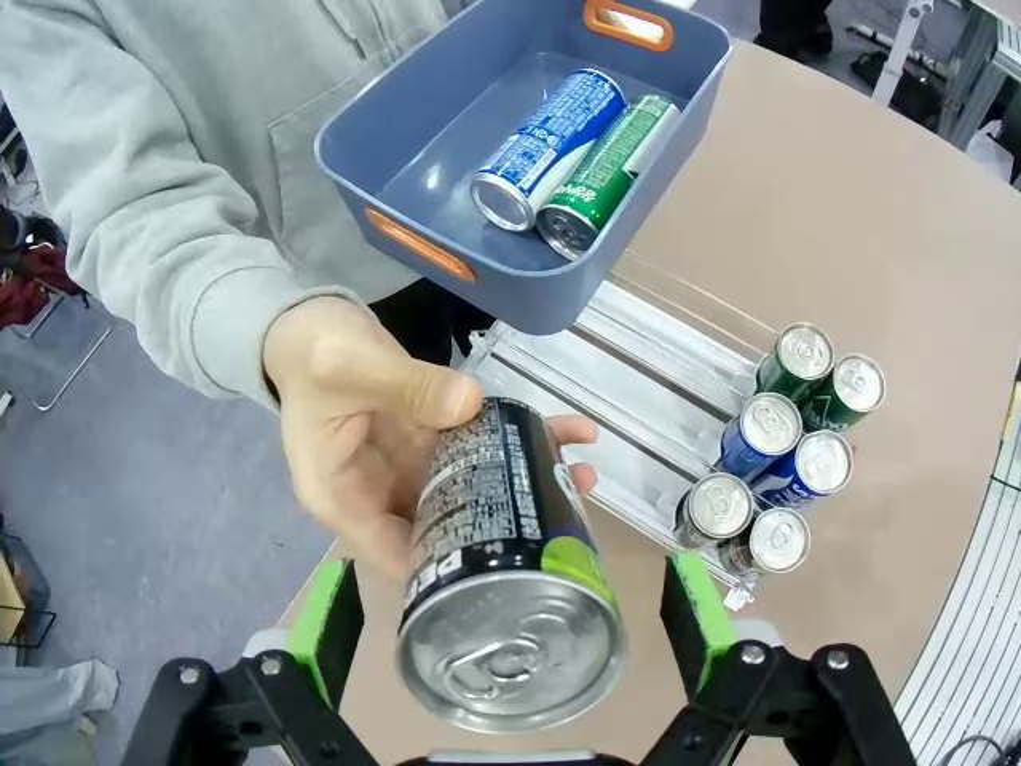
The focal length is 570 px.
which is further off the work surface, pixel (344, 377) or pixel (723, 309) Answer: pixel (344, 377)
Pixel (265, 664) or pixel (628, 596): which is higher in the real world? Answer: pixel (265, 664)
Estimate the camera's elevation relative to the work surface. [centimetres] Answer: 57.0
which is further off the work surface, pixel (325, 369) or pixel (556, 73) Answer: pixel (325, 369)
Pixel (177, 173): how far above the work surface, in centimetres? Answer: 33.8
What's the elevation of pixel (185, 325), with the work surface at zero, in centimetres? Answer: 35.2
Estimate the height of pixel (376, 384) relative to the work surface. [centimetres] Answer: 38.5
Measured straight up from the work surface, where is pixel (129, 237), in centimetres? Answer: 35.2
